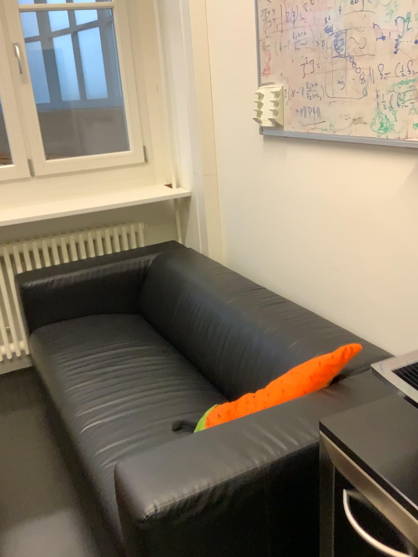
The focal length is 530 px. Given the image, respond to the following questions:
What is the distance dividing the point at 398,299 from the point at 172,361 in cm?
95

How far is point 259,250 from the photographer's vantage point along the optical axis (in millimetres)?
2189

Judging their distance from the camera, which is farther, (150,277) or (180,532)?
(150,277)

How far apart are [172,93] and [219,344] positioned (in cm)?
145

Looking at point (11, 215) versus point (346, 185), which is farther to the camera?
point (11, 215)

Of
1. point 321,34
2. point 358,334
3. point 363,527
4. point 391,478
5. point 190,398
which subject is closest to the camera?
point 391,478

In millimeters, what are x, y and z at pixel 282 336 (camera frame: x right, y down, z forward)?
(234, 188, 1704)

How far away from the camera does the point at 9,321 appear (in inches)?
106

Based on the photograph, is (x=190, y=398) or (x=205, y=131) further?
(x=205, y=131)

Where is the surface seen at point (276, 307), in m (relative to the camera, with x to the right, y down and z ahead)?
(0.24, 0.10, 1.91)

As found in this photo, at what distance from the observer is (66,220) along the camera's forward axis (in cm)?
269

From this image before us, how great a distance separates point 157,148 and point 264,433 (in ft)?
6.57

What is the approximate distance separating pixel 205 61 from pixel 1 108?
1062 millimetres

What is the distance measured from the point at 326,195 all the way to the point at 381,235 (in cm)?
27

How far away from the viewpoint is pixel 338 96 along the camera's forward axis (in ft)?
4.94

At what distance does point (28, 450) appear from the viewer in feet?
7.35

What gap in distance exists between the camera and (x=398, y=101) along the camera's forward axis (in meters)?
1.30

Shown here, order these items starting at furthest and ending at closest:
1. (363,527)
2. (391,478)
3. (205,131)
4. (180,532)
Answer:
(205,131)
(180,532)
(363,527)
(391,478)

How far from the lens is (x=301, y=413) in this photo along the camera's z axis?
1328 mm

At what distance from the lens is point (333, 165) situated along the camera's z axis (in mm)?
1620

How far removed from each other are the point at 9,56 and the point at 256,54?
1.34 metres

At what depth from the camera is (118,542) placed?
1382 mm

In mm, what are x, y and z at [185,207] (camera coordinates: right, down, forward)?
(-137, -407, 3048)
